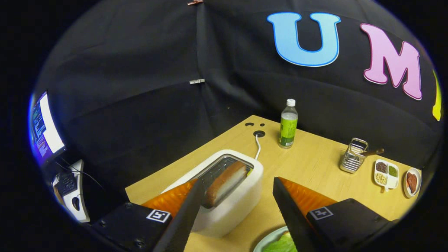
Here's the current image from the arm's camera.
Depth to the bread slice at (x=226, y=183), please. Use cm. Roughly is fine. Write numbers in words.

nineteen centimetres

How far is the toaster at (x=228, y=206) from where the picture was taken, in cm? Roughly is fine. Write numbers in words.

eighteen centimetres

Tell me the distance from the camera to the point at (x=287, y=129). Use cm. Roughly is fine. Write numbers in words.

forty-eight centimetres

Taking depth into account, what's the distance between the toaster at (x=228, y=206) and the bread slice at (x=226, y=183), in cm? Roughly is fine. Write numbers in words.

four centimetres

